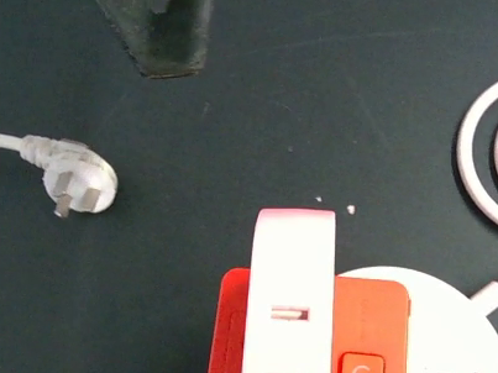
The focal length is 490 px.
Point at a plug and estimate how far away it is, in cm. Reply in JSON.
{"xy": [82, 183], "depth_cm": 24.1}
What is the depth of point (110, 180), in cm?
24.7
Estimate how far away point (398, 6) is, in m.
0.28
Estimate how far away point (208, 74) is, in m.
0.28
